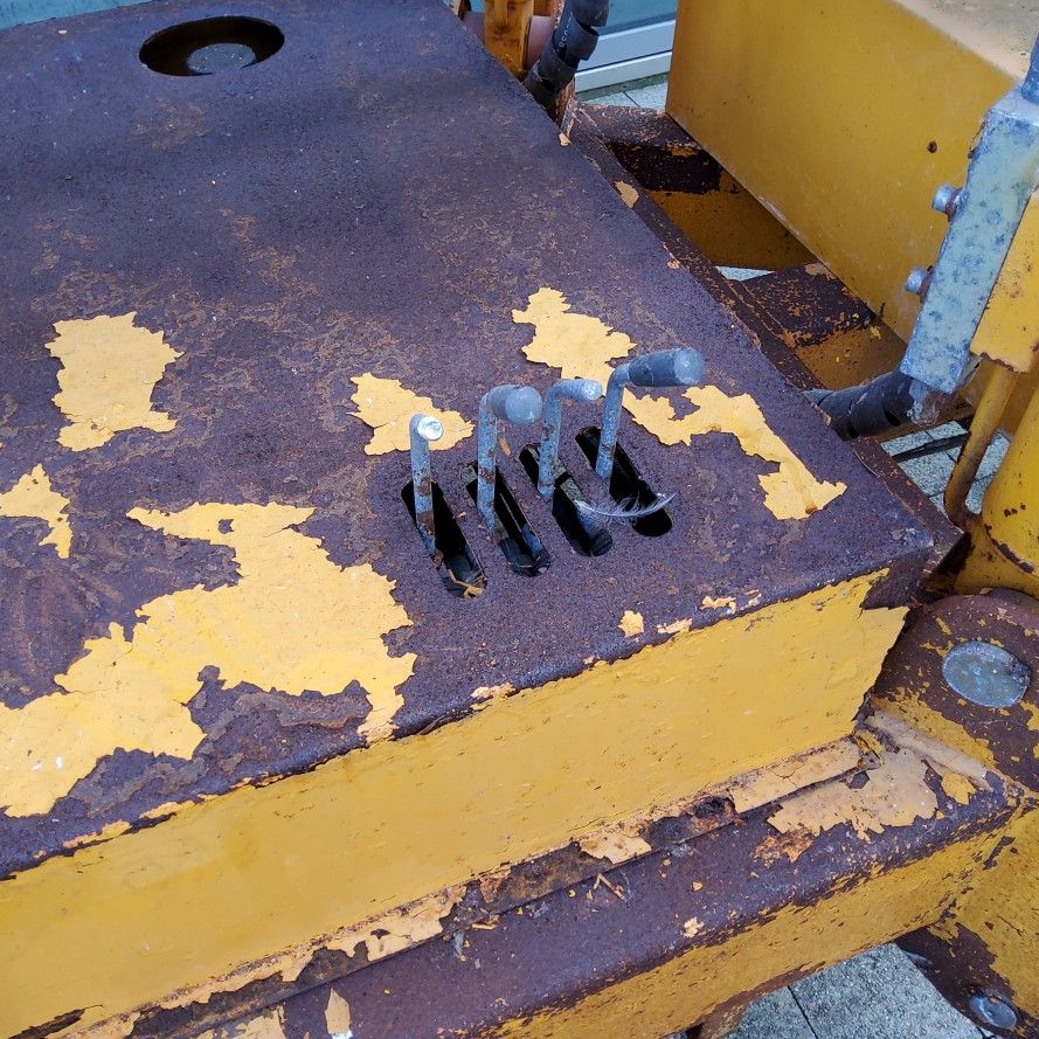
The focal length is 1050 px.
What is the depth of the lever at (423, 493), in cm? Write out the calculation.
Endpoints: (427, 414), (427, 553)
Actual size ≈ 8.3 cm
Size in pixels = 553 - 414 = 139 px
Depth = focal length * actual size / size in pixels = 1050 * 8.3 / 139 = 62.7 cm
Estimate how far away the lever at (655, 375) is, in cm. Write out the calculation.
Endpoints: (701, 353), (593, 468)
Actual size ≈ 9.5 cm
Size in pixels = sqrt((701 - 593)^2 + (468 - 353)^2) = 158 px
Depth = focal length * actual size / size in pixels = 1050 * 9.5 / 158 = 63.1 cm
